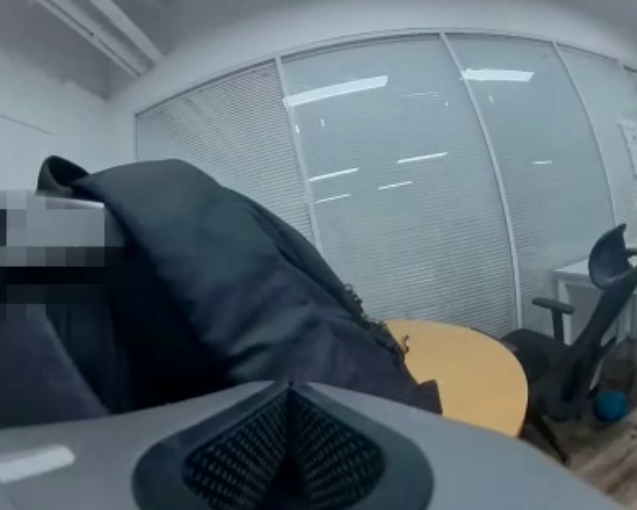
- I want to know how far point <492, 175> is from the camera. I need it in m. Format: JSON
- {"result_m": 1.26}
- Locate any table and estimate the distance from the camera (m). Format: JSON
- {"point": [481, 370], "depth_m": 0.56}
